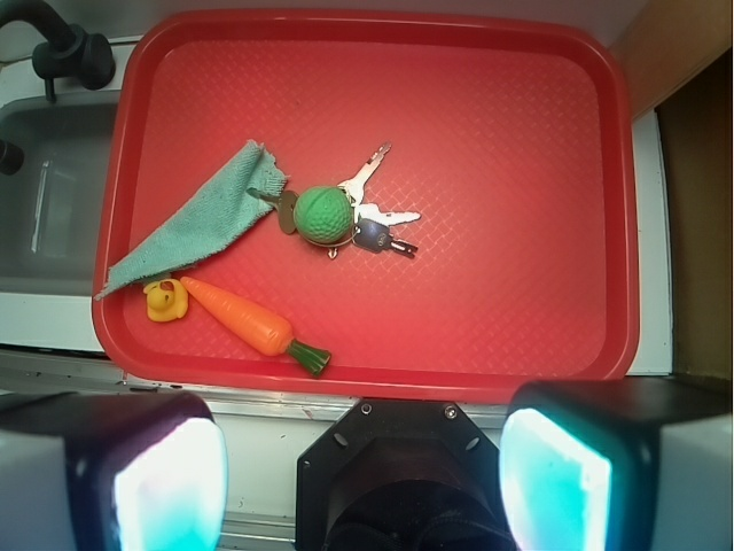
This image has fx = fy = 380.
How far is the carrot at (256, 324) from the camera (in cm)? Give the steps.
Actual span: about 12.5 cm
Endpoints: (193, 278), (321, 371)
Apparent span = sqrt((321 - 193)^2 + (371 - 278)^2) = 158 px
Depth = focal length * actual span / apparent span = 380 * 12.5 / 158 = 30.1 cm
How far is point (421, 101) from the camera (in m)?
0.308
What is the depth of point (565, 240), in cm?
29.2
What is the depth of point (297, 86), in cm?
31.3
